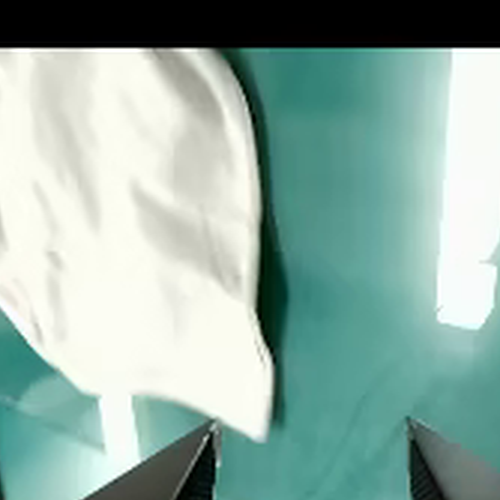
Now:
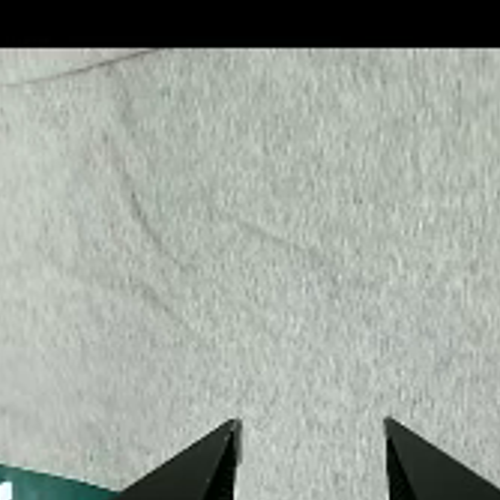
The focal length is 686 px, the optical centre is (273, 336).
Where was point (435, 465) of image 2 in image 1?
on the gripper
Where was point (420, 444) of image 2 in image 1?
on the gripper
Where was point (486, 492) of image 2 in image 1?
on the gripper
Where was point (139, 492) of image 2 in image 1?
on the gripper
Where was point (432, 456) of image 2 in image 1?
on the gripper
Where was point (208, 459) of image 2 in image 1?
on the gripper
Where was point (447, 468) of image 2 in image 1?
on the gripper
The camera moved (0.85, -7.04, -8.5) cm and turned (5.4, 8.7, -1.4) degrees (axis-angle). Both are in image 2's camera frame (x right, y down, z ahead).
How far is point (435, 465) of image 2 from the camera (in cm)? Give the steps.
In image 1: it moves with the camera, so can't triangulate
Depth by eye ≈ 14.0 cm
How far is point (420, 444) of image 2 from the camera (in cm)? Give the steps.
In image 1: it moves with the camera, so can't triangulate
Depth by eye ≈ 15.2 cm
